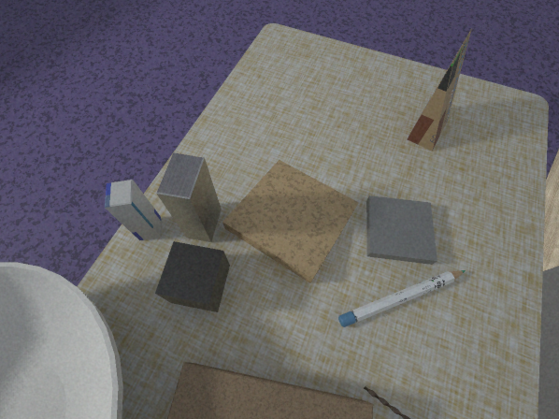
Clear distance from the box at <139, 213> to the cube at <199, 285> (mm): 29mm
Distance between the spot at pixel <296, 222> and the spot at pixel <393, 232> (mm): 80mm
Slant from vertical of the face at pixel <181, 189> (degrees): 90 deg
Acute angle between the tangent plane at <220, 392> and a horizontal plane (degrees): 0 deg
